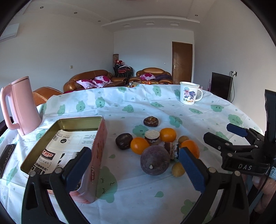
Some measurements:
What's the depth to the open pink tin near x=99, y=146?
Answer:
about 0.190 m
What's the depth to the round purple passion fruit near x=155, y=160?
Answer:
about 0.141 m
What's the depth to the dark brown wrinkled fruit near x=124, y=140?
Answer:
about 0.213 m
